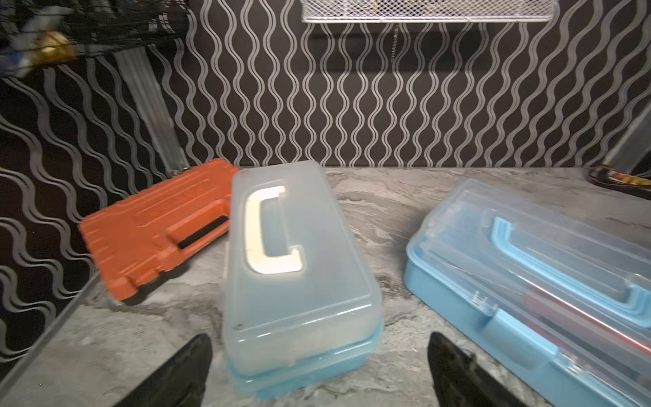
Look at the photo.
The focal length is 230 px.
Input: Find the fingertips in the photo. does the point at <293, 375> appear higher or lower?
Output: lower
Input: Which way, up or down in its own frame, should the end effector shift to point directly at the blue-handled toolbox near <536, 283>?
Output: down
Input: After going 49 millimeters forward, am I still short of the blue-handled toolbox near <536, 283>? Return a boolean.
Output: true
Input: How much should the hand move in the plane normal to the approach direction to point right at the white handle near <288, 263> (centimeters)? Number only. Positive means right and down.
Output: -3.4, 8.1
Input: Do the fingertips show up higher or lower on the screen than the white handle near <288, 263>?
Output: lower
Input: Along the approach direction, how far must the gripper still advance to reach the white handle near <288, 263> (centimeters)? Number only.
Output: 11.9
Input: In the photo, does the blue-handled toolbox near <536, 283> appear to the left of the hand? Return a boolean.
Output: false
